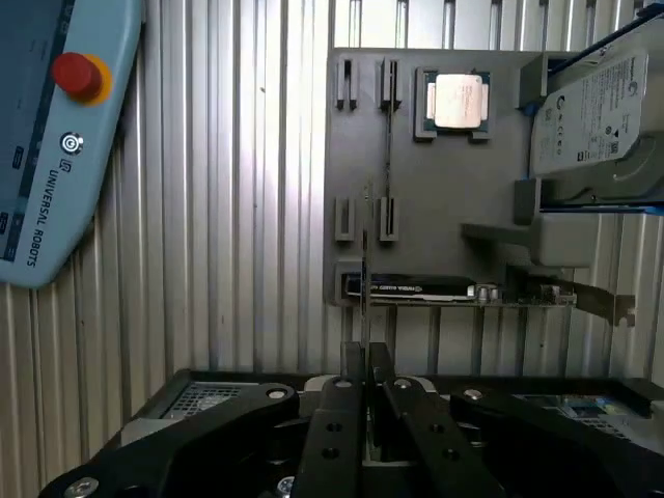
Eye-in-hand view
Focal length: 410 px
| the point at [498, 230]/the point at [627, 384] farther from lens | point at [627, 384] |
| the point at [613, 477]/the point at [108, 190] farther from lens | point at [108, 190] |
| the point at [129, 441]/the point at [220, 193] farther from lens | point at [220, 193] |
